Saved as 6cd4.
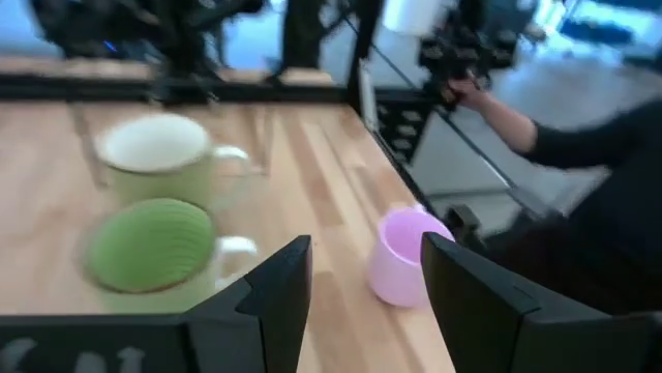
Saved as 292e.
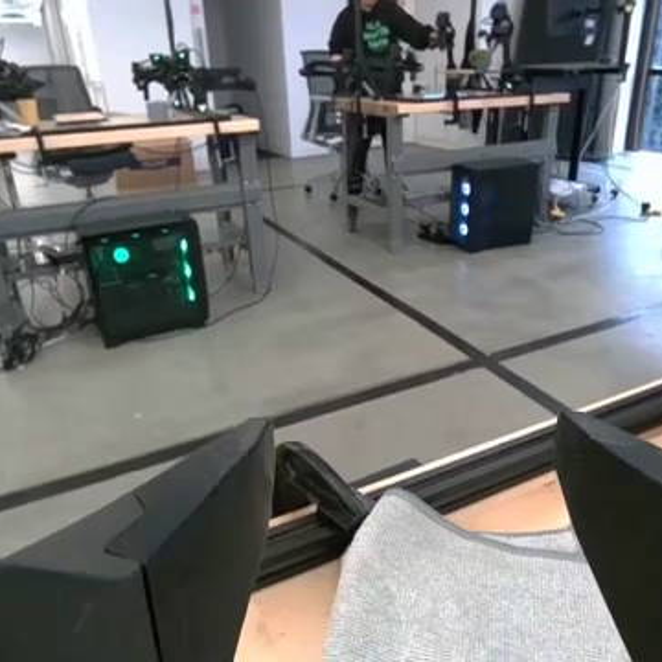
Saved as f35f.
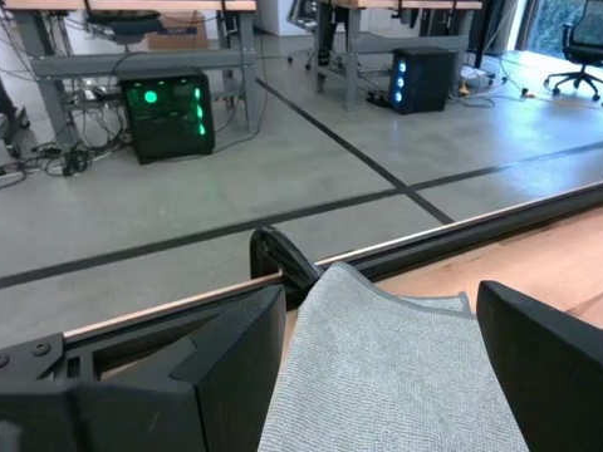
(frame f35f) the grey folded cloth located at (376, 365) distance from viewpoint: 250 mm
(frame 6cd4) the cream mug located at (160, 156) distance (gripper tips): 266 mm
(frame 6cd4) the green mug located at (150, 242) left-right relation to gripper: left
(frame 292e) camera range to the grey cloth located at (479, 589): 283 mm
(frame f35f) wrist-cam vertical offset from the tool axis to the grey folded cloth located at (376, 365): down: 109 mm
